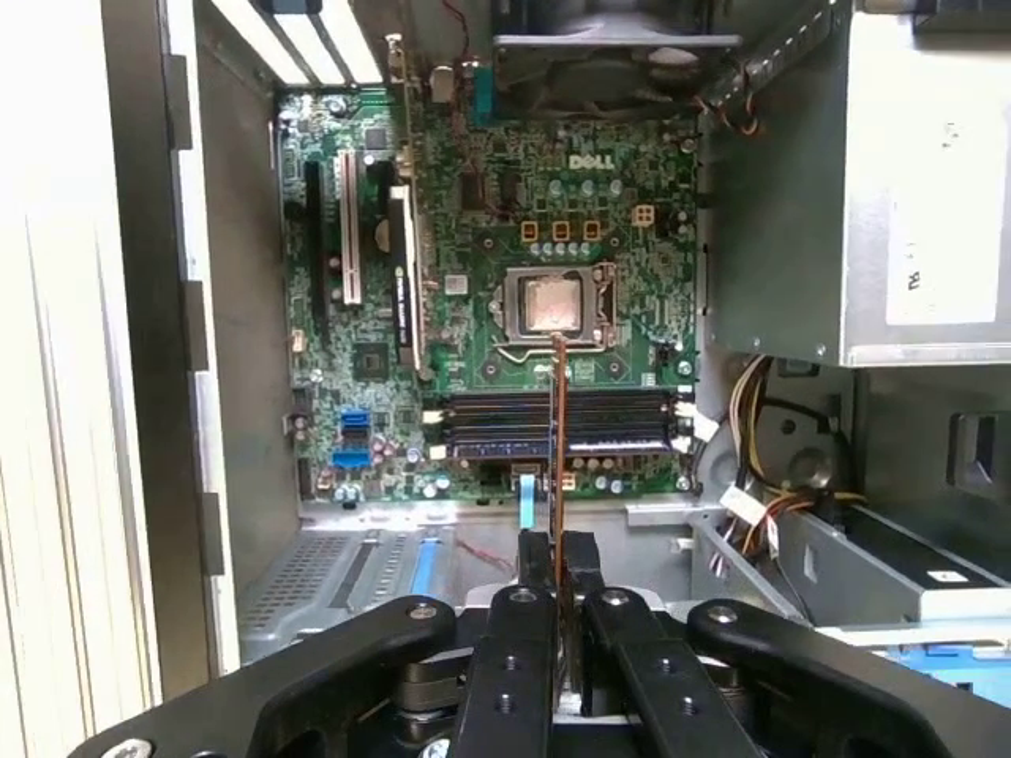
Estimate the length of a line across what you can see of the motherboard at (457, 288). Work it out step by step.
Real span ≈ 24.4 cm
Opposite edges: (286, 293), (693, 282)
Span in the image = √((693 − 286)² + (293 − 282)²) = 407 px
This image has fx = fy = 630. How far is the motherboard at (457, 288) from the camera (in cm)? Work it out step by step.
Distance = focal length × real span ÷ span in the image = 630 × 24.4 ÷ 407 = 37.8 cm
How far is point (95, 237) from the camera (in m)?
0.374
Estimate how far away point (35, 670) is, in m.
0.404
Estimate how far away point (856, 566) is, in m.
0.296
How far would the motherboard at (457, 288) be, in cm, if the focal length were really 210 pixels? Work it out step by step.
Distance = focal length × real span ÷ span in the image = 210 × 24.4 ÷ 407 = 12.6 cm
